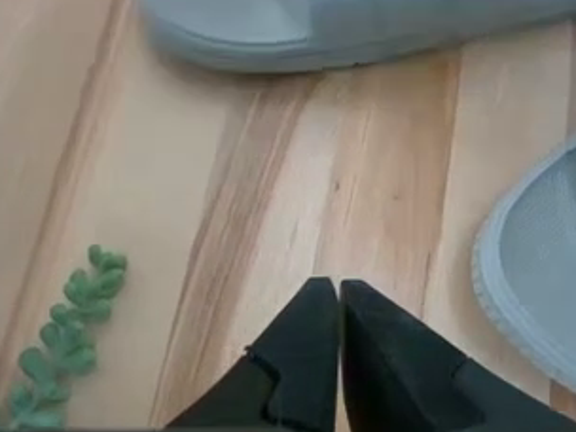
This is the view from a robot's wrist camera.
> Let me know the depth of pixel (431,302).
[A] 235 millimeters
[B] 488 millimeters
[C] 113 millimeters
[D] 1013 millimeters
[A] 235 millimeters
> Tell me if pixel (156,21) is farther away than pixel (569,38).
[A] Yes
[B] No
[B] No
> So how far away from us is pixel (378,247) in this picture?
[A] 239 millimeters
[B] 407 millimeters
[A] 239 millimeters
